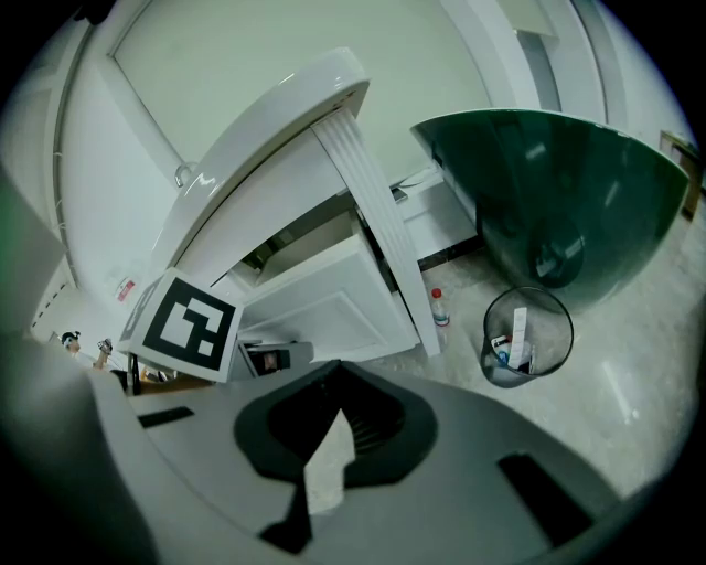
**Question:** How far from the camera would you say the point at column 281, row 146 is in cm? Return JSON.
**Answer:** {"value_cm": 16}

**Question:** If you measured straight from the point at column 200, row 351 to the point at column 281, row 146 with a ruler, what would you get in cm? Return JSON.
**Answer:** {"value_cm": 23}

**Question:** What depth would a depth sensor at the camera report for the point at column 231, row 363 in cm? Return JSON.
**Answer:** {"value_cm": 10}

